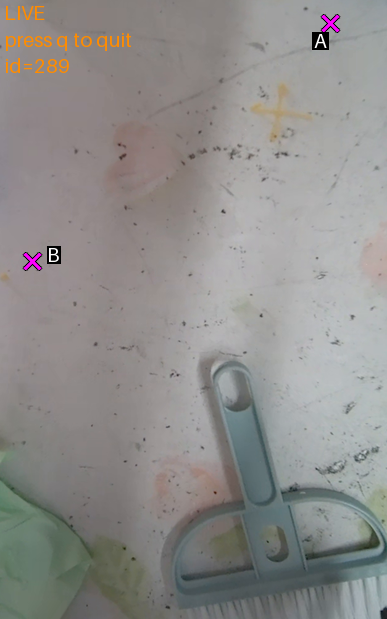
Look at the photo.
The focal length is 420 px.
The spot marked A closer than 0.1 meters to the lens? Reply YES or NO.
NO
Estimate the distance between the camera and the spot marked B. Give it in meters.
Around 0.206 meters.
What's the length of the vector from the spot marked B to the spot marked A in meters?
approx 0.173 meters
